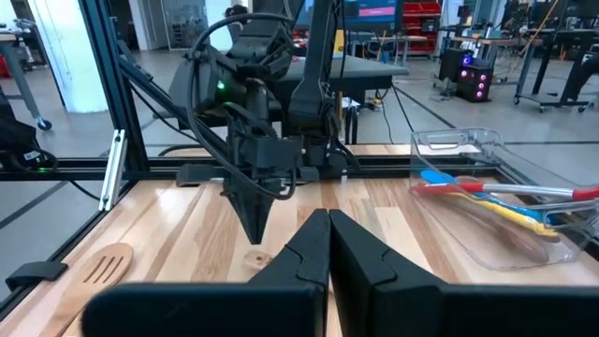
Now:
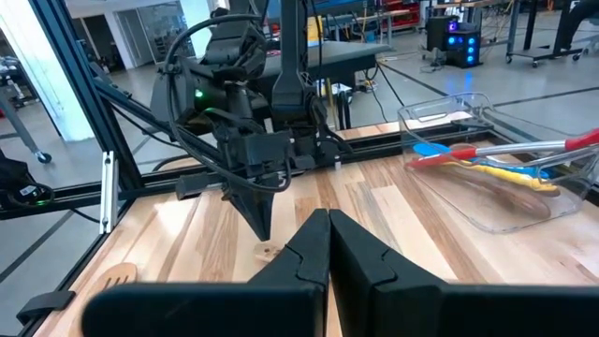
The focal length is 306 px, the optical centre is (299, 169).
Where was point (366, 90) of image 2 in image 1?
[373, 108]
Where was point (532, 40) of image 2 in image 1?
[541, 86]
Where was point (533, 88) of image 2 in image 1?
[536, 132]
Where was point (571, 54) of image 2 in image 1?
[577, 105]
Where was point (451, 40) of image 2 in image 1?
[463, 73]
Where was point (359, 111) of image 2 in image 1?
[366, 128]
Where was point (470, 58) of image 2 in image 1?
[479, 93]
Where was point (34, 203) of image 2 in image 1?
[35, 169]
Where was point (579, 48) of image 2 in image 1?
[586, 100]
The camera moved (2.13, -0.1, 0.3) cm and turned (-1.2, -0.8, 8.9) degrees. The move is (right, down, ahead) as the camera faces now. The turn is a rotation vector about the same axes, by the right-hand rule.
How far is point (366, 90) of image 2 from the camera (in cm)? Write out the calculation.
Match in image 1: (373, 108)
Lens distortion: small
Without the rotation = (373, 108) rotated by (1.2, 0.8, -8.9) degrees = (367, 90)
Parallax in x = 367 - 366 = 1 px, too small to triangulate
Depth by eye ≈ 393.2 cm
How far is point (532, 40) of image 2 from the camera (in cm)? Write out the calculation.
Match in image 1: (541, 86)
Lens distortion: small
Without the rotation = (541, 86) rotated by (1.2, 0.8, -8.9) degrees = (533, 41)
Parallax in x = 533 - 532 = 1 px, too small to triangulate
Depth by eye ≈ 454.0 cm
